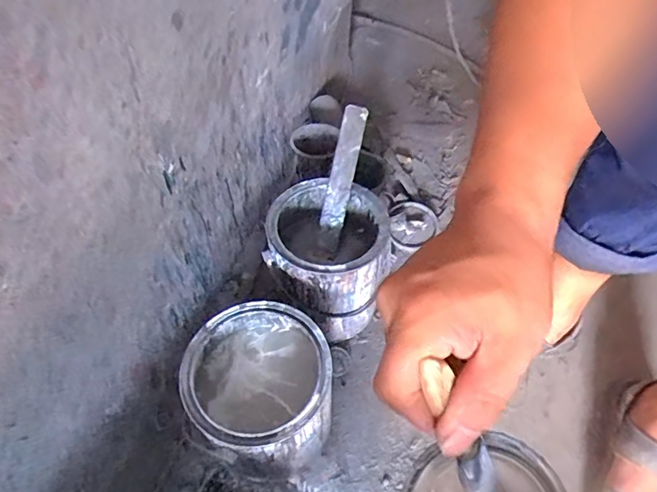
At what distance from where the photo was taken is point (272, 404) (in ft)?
1.891

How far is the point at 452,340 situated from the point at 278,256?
0.432m

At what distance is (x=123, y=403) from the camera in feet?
1.953

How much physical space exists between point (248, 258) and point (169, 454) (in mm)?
339

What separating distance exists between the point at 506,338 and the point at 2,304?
1.178 feet

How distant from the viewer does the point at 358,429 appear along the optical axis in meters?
0.685

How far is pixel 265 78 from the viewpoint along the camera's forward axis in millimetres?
756

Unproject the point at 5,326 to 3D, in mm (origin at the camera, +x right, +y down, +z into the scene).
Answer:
(-251, 63, 376)

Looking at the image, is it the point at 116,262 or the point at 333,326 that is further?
the point at 333,326

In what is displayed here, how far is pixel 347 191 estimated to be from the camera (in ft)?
2.265

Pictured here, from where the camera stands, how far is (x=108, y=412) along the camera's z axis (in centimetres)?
56.7

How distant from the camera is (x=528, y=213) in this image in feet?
0.763

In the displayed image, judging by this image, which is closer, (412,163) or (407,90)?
(412,163)

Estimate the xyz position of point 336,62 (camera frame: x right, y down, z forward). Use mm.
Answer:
(19, -447, 1181)

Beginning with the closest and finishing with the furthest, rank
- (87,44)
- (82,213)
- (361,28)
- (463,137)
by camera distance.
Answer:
(87,44) < (82,213) < (463,137) < (361,28)

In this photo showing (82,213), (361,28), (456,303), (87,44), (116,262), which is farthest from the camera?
(361,28)

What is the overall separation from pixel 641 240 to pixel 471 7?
3.789ft

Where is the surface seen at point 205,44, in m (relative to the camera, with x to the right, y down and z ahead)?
(-0.138, -0.227, 0.543)

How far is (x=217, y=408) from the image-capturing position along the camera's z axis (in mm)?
568

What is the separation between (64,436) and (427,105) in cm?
99.3

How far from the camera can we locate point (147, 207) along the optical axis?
526 mm

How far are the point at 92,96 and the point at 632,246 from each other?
0.571 meters

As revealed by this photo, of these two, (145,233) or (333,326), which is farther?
(333,326)
